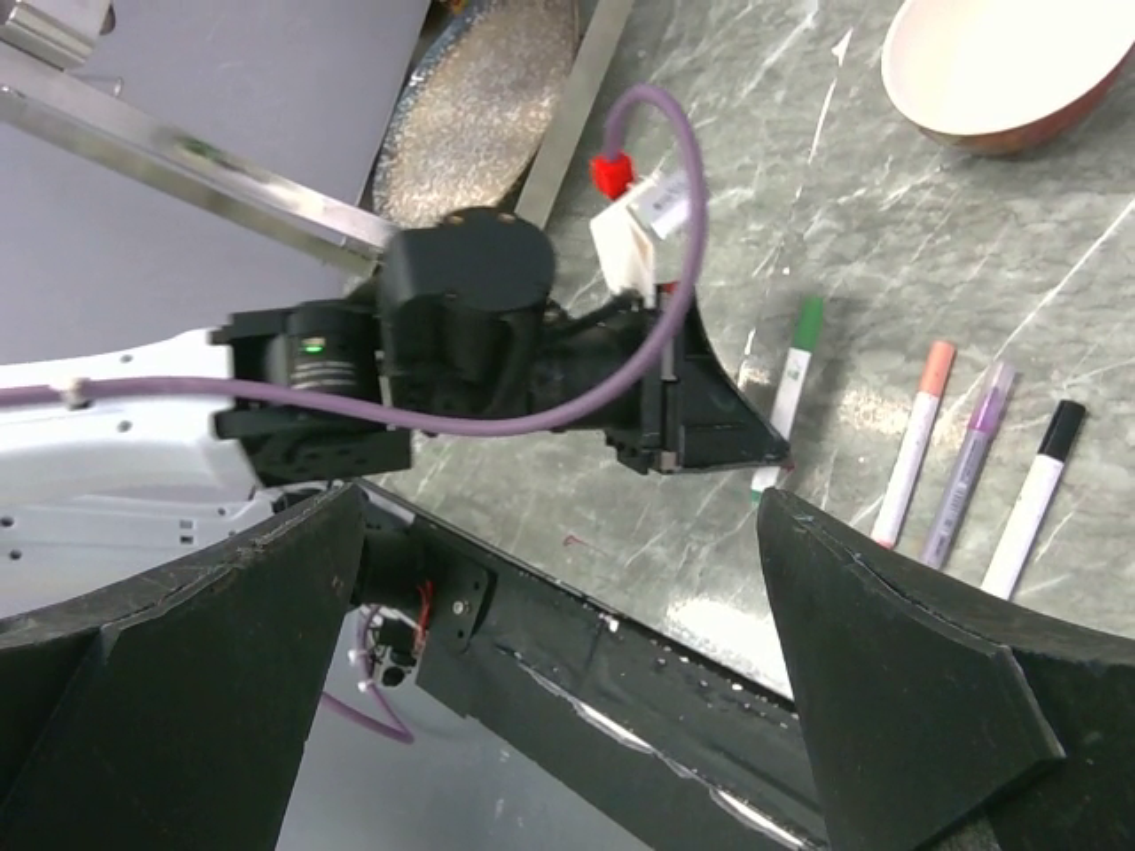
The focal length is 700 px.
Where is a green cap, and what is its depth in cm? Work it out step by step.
Location: (809, 323)
Edge pixels: (801, 350), (818, 296)
Apparent span = √((818 - 801)² + (350 - 296)²) = 57 px
Actual span ≈ 3.7 cm
Depth = focal length × actual span / apparent span = 700 × 3.7 / 57 = 45.4 cm
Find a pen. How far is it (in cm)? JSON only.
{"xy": [995, 394], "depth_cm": 36.5}
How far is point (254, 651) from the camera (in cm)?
10.4
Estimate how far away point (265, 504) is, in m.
0.469
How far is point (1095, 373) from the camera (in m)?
0.349
